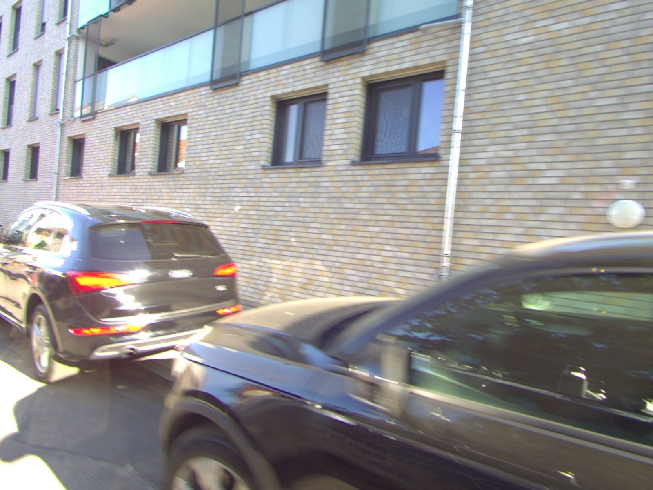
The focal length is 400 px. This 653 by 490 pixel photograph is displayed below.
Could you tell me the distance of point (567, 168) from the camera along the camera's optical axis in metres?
4.30

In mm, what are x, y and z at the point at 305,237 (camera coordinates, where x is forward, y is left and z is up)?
(6697, 346, 117)

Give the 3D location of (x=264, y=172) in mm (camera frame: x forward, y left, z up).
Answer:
(7413, 1099, 1264)

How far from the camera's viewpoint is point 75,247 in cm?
376

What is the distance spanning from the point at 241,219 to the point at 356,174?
8.93ft

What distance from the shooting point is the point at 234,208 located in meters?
7.92

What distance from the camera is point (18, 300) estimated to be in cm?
658

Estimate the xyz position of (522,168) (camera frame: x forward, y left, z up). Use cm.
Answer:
(459, -229, 86)

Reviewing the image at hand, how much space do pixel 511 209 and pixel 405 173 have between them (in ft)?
5.03

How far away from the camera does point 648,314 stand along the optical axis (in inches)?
37.9

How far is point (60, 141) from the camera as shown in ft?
44.5

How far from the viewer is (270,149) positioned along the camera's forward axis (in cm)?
754

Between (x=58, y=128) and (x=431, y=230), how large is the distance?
1334cm

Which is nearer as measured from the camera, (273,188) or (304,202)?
(304,202)

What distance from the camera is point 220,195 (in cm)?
819

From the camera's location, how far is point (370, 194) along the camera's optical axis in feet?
19.4

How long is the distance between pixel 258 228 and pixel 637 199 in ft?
18.5

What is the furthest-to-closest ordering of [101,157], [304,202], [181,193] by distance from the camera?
[101,157]
[181,193]
[304,202]

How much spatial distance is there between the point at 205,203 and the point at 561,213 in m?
6.63

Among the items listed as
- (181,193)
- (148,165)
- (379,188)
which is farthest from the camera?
(148,165)

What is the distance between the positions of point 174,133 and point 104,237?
672cm

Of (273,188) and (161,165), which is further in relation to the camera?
(161,165)

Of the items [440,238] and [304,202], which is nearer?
[440,238]
